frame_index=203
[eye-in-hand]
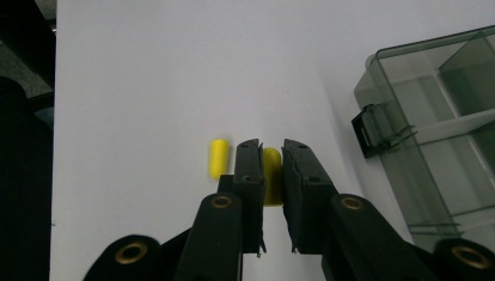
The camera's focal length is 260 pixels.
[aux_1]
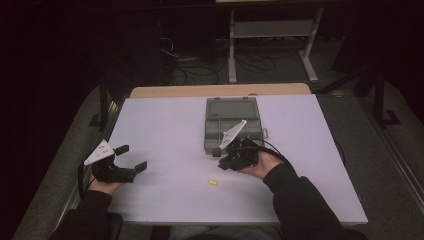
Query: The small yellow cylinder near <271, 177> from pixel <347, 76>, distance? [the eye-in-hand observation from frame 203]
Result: Approx. 0.139 metres.
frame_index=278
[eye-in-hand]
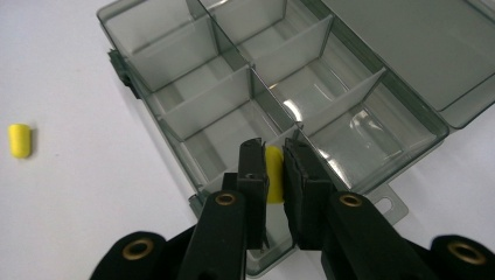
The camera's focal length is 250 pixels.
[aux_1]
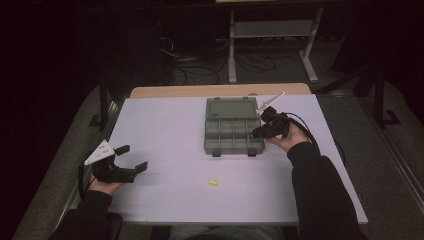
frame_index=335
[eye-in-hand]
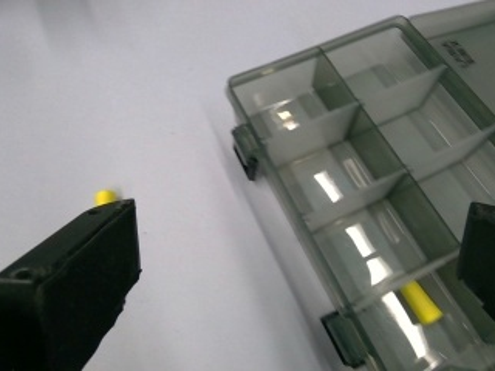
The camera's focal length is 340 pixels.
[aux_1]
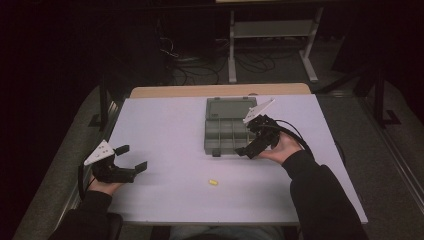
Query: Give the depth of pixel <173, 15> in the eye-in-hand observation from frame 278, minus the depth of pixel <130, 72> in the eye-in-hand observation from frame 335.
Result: -0.061 metres.
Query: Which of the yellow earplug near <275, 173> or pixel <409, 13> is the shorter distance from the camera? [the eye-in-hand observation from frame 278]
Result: The yellow earplug near <275, 173>.
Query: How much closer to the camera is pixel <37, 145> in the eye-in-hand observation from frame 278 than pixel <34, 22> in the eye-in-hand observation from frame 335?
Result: 0.107 metres.
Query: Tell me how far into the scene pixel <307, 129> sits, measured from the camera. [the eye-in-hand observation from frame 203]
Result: Approx. 0.179 metres.
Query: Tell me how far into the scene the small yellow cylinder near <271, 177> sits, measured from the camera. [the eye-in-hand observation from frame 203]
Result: Approx. 0.085 metres.
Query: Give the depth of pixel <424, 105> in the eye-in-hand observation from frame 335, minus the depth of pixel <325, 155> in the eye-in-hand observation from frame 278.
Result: 0.060 metres.
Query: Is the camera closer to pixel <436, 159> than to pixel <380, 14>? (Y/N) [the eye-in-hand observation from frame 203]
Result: Y.
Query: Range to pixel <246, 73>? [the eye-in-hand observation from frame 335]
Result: Approx. 0.205 metres.
